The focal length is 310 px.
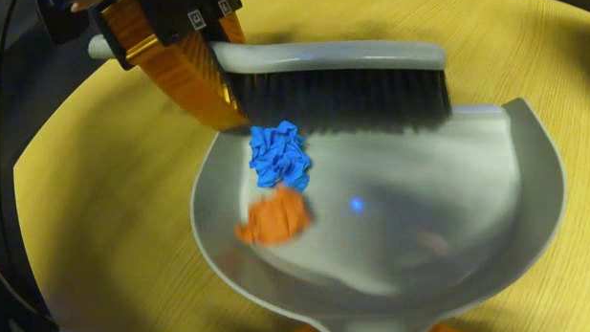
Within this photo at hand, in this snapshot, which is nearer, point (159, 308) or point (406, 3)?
point (159, 308)

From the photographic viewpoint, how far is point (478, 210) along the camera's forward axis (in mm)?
140

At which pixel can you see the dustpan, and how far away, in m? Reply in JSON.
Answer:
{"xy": [419, 218], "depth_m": 0.151}

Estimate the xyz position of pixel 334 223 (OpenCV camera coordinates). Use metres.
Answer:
(0.021, 0.036, 0.168)

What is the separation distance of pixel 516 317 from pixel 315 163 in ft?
0.51

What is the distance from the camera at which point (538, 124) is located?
12.8 cm

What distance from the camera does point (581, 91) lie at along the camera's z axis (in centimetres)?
16.5

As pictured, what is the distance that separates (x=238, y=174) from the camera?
0.667ft

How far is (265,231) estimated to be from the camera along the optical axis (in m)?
0.17

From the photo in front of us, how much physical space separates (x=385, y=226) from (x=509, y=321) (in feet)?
0.29

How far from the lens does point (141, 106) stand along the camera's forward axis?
0.34m

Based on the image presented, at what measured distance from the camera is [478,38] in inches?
9.31

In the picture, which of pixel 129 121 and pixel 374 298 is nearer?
pixel 374 298

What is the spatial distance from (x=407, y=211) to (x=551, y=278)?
0.09 meters

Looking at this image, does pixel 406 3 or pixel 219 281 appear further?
pixel 406 3

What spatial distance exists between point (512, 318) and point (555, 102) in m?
0.18

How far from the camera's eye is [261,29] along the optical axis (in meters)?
0.36

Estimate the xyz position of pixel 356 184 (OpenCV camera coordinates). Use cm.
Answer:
(3.6, 1.2, 17.6)
